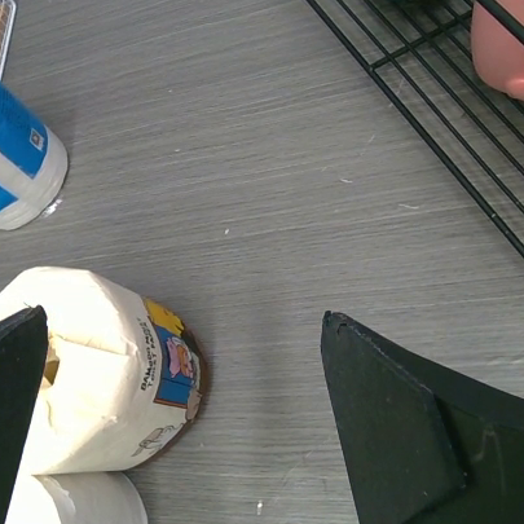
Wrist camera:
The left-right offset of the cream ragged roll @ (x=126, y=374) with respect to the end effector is 3.0 centimetres left.
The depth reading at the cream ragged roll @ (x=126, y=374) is 25.9 centimetres.
